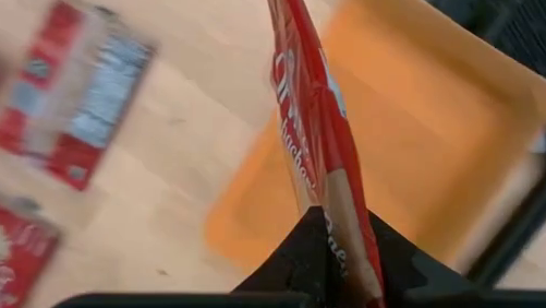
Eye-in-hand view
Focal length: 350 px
### I'm wondering how far the basket located at (425, 146) is from the surface at (195, 31).
24.5 cm

### How far is the surface at (513, 63) to the surface at (192, 182)?
29.4 cm

### Please give distance of the surface at (349, 102) from the surface at (93, 80).
24.2 cm

### In terms of distance to the camera, which is greater: the surface at (513, 63) or the surface at (395, 80)?
the surface at (395, 80)

### So how far is the surface at (388, 222) from the surface at (395, 80)?
13.4 cm

### Can you tell how far the surface at (388, 222) is from the camera?
32.9 cm

### How far away does the basket located at (425, 146) sit from the point where this was shot?
32.2 cm

### What's the z-distance of the surface at (192, 182) from the camera?
35.2 cm

